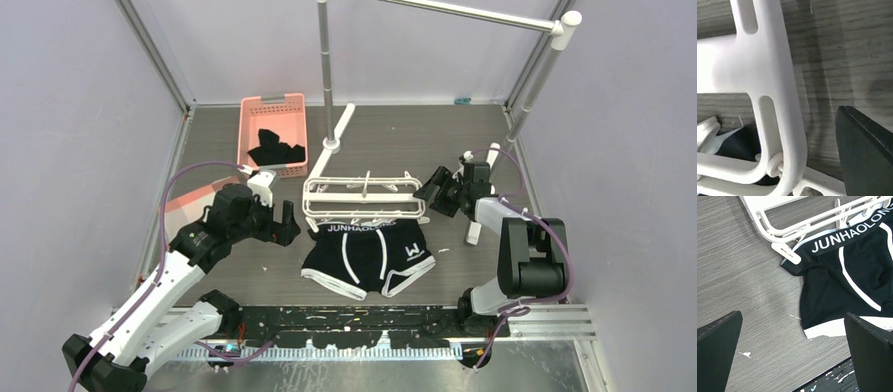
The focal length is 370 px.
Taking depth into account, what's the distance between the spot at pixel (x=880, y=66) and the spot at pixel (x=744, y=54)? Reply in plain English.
The distance separating the spot at pixel (x=880, y=66) and the spot at pixel (x=744, y=54) is roughly 54 mm.
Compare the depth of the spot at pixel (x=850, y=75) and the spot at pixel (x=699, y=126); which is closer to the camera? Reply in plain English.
When the spot at pixel (x=850, y=75) and the spot at pixel (x=699, y=126) are compared by distance to the camera, the closer is the spot at pixel (x=850, y=75).
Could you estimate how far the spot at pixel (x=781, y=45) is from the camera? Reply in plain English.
The distance between the lens and the spot at pixel (x=781, y=45) is 147 mm.
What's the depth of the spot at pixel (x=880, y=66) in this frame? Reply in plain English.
The z-distance from the camera to the spot at pixel (x=880, y=66) is 151 mm.
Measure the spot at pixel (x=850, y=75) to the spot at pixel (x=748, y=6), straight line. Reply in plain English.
The spot at pixel (x=850, y=75) and the spot at pixel (x=748, y=6) sit about 51 mm from each other.
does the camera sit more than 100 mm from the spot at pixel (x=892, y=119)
yes
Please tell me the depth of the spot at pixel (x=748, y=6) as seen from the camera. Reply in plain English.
Relative to the camera, the spot at pixel (x=748, y=6) sits at a depth of 145 mm.
